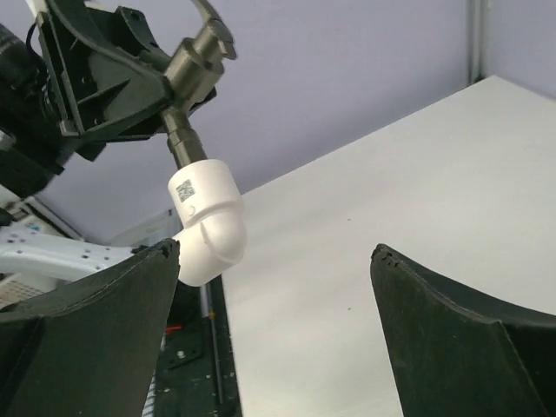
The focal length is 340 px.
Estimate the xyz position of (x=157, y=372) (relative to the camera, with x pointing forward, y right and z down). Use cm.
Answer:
(53.5, -19.3, 26.0)

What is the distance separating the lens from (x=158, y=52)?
255 millimetres

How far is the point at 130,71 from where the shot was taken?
212 mm

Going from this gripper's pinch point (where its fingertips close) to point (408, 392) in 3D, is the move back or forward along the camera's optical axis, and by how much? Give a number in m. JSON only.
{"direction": "back", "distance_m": 0.043}

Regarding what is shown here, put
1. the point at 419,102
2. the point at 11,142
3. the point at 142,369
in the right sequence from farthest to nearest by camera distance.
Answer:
1. the point at 419,102
2. the point at 11,142
3. the point at 142,369

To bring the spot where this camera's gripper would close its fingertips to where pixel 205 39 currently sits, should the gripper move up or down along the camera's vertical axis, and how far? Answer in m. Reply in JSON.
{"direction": "up", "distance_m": 0.110}

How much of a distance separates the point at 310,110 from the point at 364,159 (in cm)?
16.8

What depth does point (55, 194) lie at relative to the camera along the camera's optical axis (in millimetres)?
755

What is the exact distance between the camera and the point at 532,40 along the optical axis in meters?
0.618

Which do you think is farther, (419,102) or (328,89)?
(419,102)

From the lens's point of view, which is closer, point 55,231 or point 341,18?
point 341,18

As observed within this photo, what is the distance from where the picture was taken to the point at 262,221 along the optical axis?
27.30 inches

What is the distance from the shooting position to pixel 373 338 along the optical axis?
0.455 meters

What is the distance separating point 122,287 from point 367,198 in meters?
0.573

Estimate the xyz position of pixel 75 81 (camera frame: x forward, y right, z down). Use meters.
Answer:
(0.231, -0.140, -0.087)

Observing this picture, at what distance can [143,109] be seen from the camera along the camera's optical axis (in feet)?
0.696

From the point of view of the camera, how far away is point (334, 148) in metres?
0.837

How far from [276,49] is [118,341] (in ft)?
2.199

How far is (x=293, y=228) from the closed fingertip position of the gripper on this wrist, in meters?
0.502

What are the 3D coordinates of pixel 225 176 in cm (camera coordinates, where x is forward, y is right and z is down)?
(19.5, -3.1, -1.8)

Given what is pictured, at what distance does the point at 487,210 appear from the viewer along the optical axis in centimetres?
52.0

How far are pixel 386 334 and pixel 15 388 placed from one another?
11.3 centimetres

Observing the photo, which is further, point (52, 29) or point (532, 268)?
point (532, 268)

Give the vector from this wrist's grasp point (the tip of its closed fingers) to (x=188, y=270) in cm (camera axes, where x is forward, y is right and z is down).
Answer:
(3.7, -4.7, 1.6)

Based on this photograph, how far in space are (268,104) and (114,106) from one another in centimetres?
53.4

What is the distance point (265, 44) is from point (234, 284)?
1.504 ft

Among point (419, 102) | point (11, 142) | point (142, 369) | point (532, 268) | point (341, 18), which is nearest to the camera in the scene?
point (142, 369)
